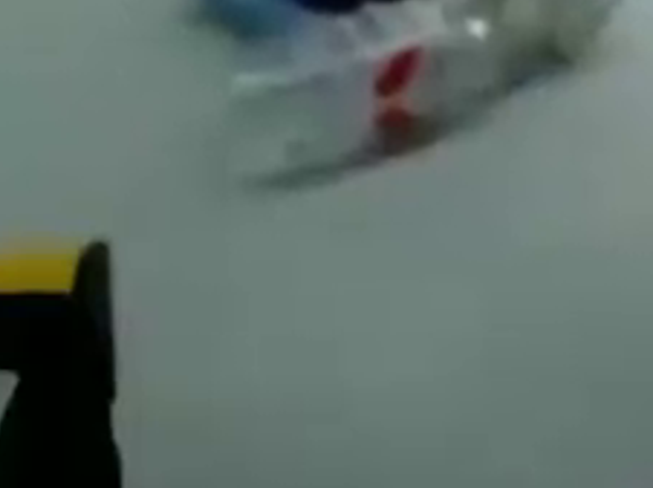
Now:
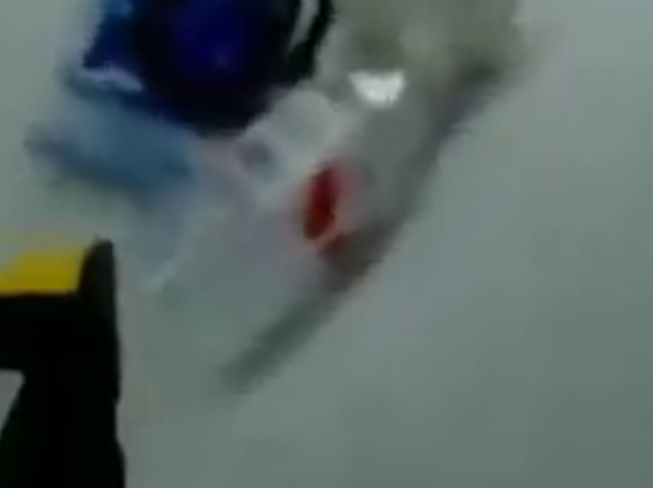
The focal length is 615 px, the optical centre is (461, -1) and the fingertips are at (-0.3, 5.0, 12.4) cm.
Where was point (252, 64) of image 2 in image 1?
out of view
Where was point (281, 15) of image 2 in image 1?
out of view
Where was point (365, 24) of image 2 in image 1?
out of view
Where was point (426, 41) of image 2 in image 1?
[522, 12]
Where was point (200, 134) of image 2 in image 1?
[321, 10]
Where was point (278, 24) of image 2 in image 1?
out of view
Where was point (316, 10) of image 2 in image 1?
out of view
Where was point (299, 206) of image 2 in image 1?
[383, 64]
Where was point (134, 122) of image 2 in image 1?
out of view
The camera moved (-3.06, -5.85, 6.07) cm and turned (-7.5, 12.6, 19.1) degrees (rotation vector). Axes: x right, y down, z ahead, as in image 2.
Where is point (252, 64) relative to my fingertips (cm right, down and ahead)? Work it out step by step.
Match in image 1: out of view, so can't triangulate
Depth ≈ 27.5 cm
Right of the camera ≈ -9.8 cm
Down from the camera ≈ 3.1 cm
Offset = (right, down, depth) − fingertips = (-9.8, 3.1, 27.5) − (-0.3, 5.0, 12.4) = (-9.5, -1.9, 15.1) cm
Is that point where the fingertips would close? no
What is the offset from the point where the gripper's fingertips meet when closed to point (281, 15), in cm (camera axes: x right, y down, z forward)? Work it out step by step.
Match in image 1: out of view, so can't triangulate
Depth ≈ 28.3 cm
Right of the camera ≈ -8.5 cm
Down from the camera ≈ 0.8 cm
Offset = (right, down, depth) − fingertips = (-8.5, 0.8, 28.3) − (-0.3, 5.0, 12.4) = (-8.2, -4.2, 15.9) cm
Is that point where the fingertips would close? no
